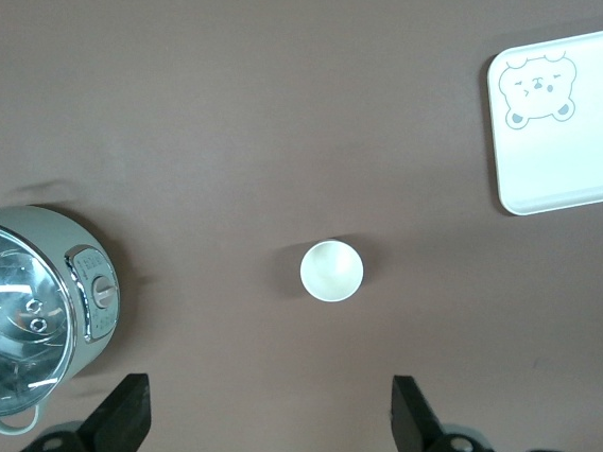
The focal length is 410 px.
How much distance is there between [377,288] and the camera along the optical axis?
23.43 inches

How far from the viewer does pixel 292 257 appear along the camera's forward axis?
23.21 inches

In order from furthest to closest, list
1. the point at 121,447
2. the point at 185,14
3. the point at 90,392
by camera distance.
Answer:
the point at 90,392, the point at 185,14, the point at 121,447

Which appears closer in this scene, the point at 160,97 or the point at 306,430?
the point at 160,97

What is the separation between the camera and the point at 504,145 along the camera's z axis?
0.567 metres

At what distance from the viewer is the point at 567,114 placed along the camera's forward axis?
0.563 metres

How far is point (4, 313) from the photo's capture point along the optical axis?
1.677ft

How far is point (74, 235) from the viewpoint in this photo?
0.525 meters

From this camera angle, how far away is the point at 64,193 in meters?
0.577

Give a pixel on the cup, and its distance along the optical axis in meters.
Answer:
(332, 271), 0.519 meters

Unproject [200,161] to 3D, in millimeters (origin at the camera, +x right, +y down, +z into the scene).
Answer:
(-141, -89, 572)

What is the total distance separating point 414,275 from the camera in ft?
1.944

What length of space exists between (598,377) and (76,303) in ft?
2.409

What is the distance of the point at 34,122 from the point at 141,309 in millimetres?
300

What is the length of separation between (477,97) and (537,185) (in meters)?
0.149

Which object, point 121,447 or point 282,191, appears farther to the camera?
point 282,191

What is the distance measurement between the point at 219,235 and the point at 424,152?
0.308 meters

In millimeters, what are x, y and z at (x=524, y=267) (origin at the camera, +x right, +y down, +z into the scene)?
(322, 61, 591)
